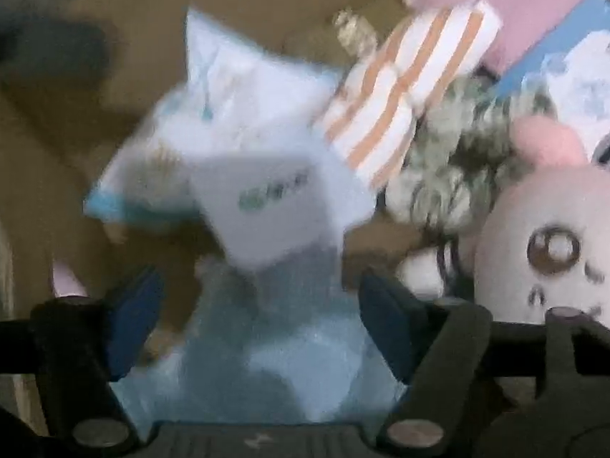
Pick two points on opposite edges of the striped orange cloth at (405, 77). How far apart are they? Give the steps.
Actual span ~ 4.3 cm
Opposite edges: (372, 53), (435, 100)
Span in the image = sqrt((435 - 372)**2 + (100 - 53)**2) = 79 px
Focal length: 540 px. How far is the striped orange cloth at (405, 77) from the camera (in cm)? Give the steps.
Distance = focal length * actual span / span in the image = 540 * 4.3 / 79 = 29.4 cm
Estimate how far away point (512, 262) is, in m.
0.195
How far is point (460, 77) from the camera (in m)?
0.283
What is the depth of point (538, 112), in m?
0.263
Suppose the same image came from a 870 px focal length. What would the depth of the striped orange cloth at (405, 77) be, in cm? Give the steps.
Distance = focal length * actual span / span in the image = 870 * 4.3 / 79 = 47.4 cm
